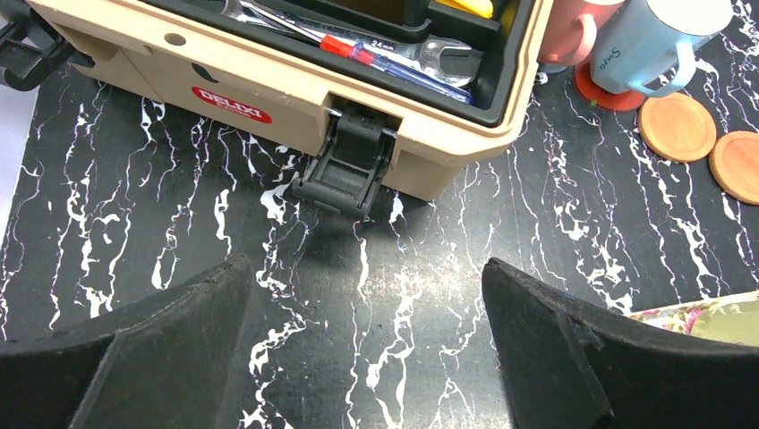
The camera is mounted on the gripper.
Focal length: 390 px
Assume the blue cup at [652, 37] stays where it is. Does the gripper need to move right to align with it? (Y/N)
Y.
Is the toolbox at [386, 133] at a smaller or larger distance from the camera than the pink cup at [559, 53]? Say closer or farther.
Closer.
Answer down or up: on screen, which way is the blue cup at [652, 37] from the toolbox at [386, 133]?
Up.
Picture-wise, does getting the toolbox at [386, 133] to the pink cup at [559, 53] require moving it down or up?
Up.
